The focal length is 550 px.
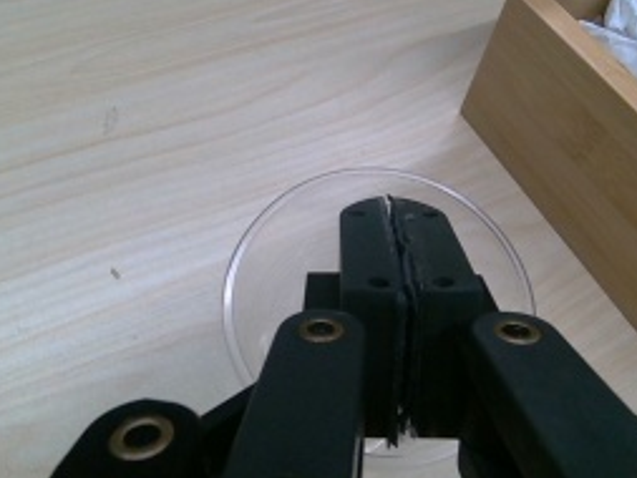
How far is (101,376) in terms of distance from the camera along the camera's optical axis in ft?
0.67

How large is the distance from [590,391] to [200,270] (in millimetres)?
184

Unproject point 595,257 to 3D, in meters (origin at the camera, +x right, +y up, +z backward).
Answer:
(0.119, -0.008, -0.229)

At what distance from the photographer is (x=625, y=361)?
0.22 m

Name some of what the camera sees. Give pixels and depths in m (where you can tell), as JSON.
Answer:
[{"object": "glass", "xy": [268, 262]}, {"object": "box wall", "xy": [615, 192], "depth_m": 0.206}]

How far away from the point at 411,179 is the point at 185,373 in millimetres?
131

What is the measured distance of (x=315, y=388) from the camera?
0.206 feet

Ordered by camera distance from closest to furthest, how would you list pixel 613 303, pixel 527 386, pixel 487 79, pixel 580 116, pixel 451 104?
1. pixel 527 386
2. pixel 580 116
3. pixel 613 303
4. pixel 487 79
5. pixel 451 104

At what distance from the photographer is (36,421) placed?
194mm

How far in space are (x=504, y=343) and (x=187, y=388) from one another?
155mm

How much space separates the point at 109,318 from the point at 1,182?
8.5 centimetres

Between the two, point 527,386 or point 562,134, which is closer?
point 527,386

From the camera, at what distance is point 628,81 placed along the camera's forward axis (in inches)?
7.52

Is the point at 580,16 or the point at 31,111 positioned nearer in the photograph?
the point at 580,16

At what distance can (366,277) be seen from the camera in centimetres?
8.6

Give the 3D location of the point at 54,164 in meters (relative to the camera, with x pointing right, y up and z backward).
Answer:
(-0.118, 0.033, -0.248)

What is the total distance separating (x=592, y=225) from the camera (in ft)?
0.73

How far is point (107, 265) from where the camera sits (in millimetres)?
225
